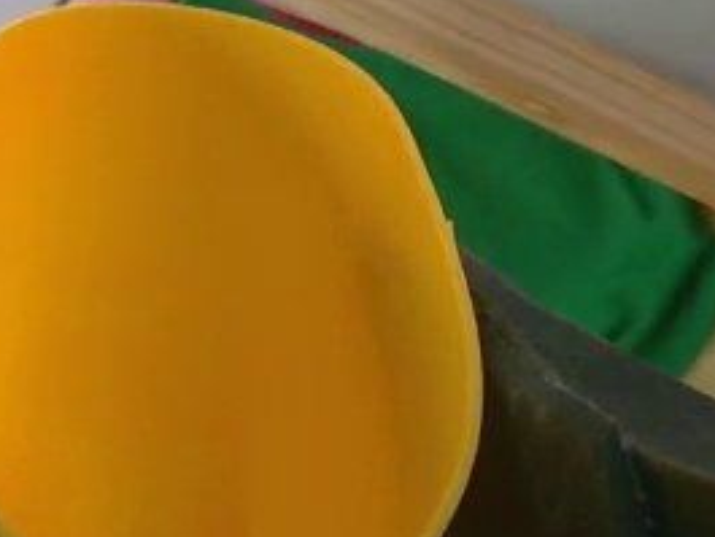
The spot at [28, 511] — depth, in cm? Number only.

16.7

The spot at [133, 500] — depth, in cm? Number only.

17.5

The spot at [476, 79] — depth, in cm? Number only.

49.0

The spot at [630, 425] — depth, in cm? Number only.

8.5

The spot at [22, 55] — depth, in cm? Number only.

13.4

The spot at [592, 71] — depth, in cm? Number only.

51.8

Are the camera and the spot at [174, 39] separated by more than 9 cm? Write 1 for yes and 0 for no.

1

